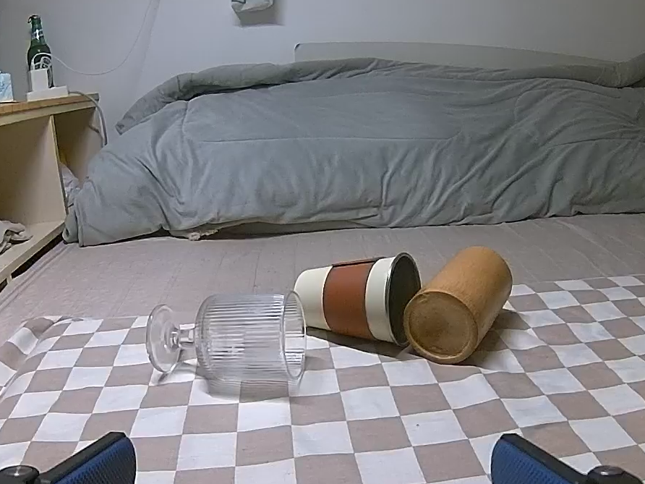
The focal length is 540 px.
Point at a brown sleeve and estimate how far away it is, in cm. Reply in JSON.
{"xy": [356, 294], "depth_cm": 47.3}
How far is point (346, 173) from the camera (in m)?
1.113
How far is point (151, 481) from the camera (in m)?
0.336
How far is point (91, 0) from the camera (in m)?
1.246
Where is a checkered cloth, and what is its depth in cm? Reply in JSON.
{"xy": [351, 457], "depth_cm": 35.2}
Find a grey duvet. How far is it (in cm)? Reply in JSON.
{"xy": [424, 145], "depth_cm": 114.8}
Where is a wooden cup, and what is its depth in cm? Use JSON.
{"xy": [460, 304], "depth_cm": 42.9}
